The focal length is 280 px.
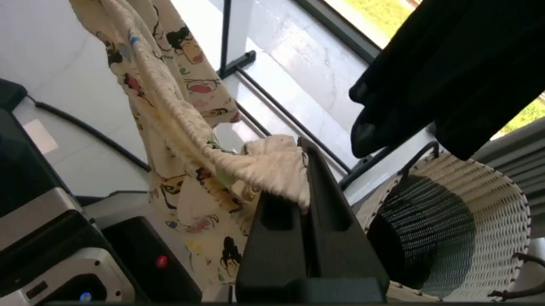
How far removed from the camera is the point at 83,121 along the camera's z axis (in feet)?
3.319

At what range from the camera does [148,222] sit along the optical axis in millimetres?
690

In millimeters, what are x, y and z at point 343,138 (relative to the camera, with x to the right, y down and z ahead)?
(334, -66, 1262)

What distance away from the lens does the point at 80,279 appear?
42.1 centimetres

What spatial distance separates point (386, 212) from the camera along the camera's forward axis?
41.80 inches

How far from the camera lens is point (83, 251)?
442 millimetres

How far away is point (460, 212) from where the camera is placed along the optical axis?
891 mm

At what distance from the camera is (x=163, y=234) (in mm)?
685

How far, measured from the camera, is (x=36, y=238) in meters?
0.418

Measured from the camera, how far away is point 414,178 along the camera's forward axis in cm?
90.9
